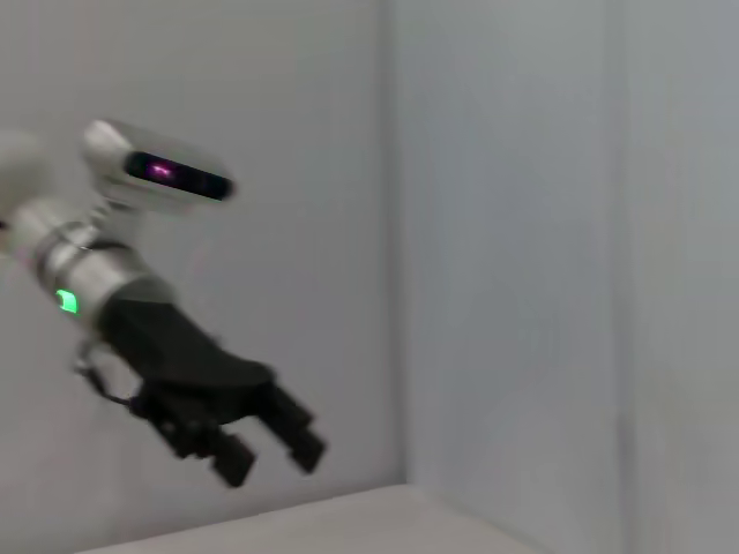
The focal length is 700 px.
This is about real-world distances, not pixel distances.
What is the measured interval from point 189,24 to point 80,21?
0.393 feet

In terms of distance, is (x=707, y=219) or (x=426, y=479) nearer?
(x=707, y=219)

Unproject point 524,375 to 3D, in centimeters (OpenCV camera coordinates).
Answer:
(15.0, 9.9, 71.3)

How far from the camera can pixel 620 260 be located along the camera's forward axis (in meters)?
0.589

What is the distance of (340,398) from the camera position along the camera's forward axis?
36.33 inches

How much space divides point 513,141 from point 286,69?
32.0cm

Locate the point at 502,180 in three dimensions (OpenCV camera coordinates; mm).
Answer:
(133, -104, 741)

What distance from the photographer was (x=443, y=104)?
0.853 meters

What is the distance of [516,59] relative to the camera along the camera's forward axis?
0.720 metres

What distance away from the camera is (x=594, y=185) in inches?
24.27

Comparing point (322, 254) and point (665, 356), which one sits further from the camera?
point (322, 254)

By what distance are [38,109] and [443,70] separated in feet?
1.520

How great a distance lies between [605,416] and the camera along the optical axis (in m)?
0.609

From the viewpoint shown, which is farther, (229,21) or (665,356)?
(229,21)

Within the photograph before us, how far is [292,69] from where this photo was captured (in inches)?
34.67

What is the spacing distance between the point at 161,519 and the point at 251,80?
527 mm

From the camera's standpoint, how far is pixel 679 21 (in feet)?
1.751

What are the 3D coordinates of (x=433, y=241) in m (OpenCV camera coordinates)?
(0.071, -0.047, 0.882)

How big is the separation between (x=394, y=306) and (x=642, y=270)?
415 mm

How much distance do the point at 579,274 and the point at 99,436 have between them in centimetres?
55.1

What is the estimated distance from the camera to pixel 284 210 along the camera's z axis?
88.6 cm
